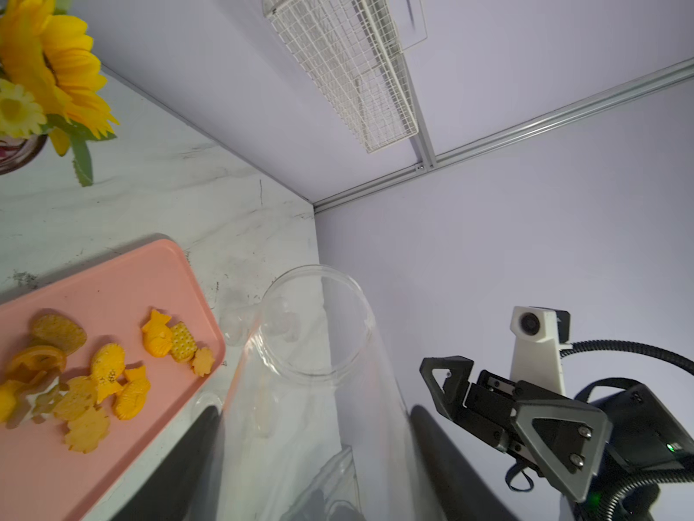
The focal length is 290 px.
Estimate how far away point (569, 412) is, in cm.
23.5
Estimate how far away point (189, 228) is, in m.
0.524
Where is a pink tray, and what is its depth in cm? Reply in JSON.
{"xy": [16, 473], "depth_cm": 27.9}
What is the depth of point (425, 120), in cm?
68.8
